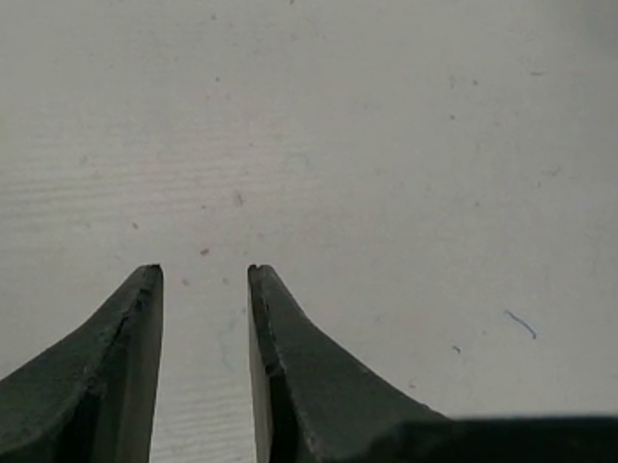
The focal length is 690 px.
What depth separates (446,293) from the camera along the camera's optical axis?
0.359 m

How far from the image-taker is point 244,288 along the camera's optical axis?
0.309m

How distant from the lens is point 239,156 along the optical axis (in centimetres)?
31.4

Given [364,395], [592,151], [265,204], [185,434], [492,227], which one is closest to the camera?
[364,395]

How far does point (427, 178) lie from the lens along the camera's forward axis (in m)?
0.361

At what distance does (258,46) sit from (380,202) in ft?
0.321

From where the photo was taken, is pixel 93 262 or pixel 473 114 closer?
pixel 93 262

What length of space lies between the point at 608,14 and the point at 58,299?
372 millimetres

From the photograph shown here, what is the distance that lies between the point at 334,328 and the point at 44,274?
134 millimetres

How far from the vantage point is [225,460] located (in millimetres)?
299

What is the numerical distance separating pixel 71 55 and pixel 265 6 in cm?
10.0

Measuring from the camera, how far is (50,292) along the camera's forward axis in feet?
0.890

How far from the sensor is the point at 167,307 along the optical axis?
0.960 feet

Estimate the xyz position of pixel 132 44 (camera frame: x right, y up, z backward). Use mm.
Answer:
(-79, 84, -295)

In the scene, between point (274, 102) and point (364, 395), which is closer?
point (364, 395)

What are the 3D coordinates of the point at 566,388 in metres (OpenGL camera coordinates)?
(0.137, -0.083, -0.389)

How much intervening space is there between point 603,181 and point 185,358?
0.271 metres

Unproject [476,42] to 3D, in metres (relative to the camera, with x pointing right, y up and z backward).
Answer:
(0.094, 0.106, -0.386)

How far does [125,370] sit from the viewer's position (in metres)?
0.099

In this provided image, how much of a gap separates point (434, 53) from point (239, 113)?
12.2cm

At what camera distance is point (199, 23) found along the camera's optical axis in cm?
31.1

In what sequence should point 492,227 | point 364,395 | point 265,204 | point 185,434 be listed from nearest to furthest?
point 364,395
point 185,434
point 265,204
point 492,227

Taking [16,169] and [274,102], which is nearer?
[16,169]
